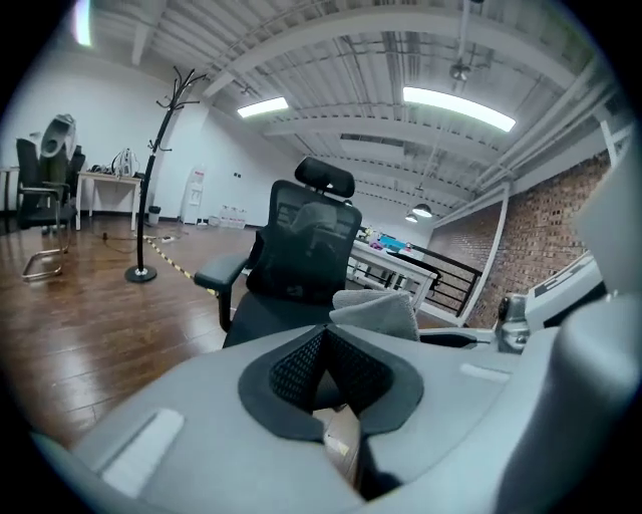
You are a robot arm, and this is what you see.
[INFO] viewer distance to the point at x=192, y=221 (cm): 265
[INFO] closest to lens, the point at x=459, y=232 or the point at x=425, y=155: point at x=425, y=155
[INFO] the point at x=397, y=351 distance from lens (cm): 7
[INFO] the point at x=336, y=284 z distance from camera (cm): 77
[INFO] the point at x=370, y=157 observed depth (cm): 317
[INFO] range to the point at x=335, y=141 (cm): 350
